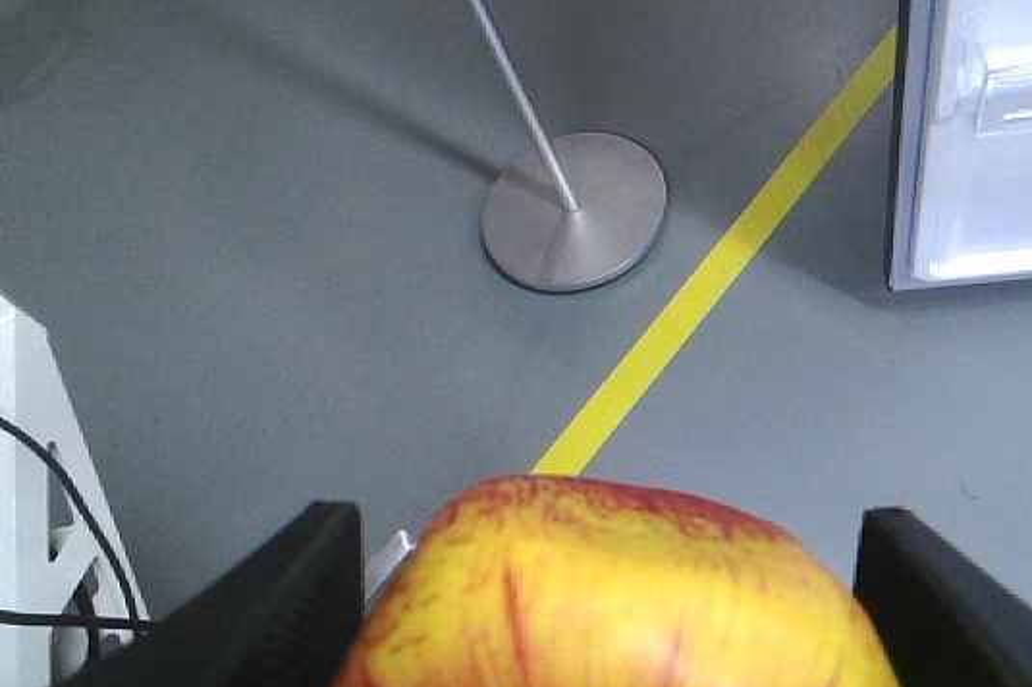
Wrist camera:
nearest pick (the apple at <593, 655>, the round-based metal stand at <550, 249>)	The apple
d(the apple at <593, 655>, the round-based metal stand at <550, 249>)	1368 millimetres
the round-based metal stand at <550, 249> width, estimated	286 millimetres
